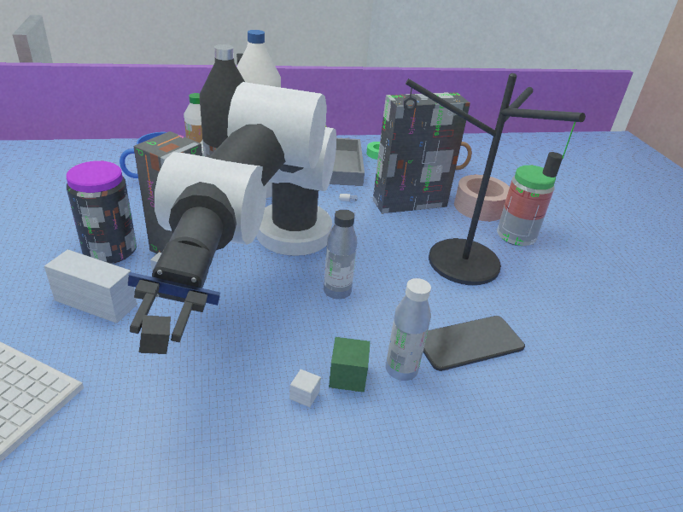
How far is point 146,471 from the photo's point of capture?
621 mm

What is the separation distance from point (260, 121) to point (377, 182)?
40.9 centimetres

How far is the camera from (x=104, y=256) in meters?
0.89

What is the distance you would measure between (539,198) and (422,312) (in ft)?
1.37

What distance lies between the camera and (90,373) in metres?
0.73

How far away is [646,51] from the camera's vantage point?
290.7cm

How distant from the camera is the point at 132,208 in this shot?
1049mm

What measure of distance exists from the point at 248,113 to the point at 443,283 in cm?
42.9

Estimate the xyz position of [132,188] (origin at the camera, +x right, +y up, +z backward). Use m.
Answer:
(-0.419, 0.136, -1.109)

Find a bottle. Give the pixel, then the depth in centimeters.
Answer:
(341, 256), 83.4 centimeters

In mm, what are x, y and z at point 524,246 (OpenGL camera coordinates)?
(347, 19, -1048)

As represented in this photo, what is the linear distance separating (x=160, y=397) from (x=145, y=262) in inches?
11.49

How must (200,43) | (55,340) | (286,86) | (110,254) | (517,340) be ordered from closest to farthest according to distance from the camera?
(55,340), (517,340), (110,254), (286,86), (200,43)

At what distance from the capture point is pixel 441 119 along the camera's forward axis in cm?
101.5

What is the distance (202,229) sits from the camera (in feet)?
2.04

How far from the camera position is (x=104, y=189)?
2.734ft

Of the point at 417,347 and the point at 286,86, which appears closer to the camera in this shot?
the point at 417,347

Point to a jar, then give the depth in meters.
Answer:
[525, 206], 0.993 meters

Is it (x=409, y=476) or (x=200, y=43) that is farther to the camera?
(x=200, y=43)
